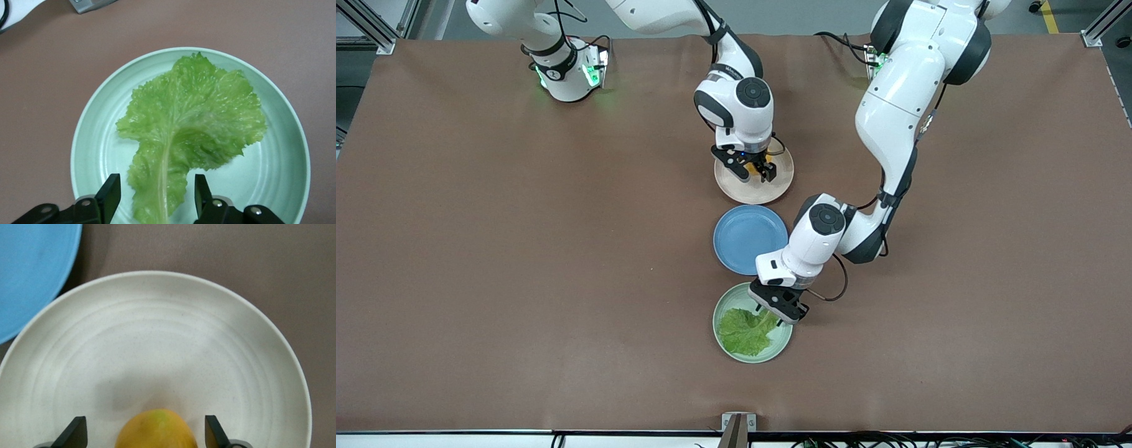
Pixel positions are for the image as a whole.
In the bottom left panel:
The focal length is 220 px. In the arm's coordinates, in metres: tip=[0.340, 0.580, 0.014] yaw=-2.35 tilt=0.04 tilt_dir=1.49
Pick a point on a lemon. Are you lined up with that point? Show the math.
Lemon: at (155, 444)
Where the gripper would land: (145, 420)
Offset right in the picture ≈ 0.009 m
Offset up in the picture ≈ 0.003 m
Picture right, in the arm's axes = (cos(yaw), sin(yaw)) = (cos(-2.35), sin(-2.35)) = (-0.703, -0.711)
Picture up, in the arm's axes = (-sin(yaw), cos(yaw)) = (0.711, -0.703)
Move = offset right · picture right + offset up · picture up = 0.009 · (-0.703, -0.711) + 0.003 · (0.711, -0.703) = (-0.004, -0.009) m
Target = tip + move = (0.340, 0.580) + (-0.004, -0.009) = (0.336, 0.571) m
Distance to move = √((-0.004)² + (-0.009)²) = 0.010 m
Lined up (within 0.02 m)? 0.010 < 0.02, so yes
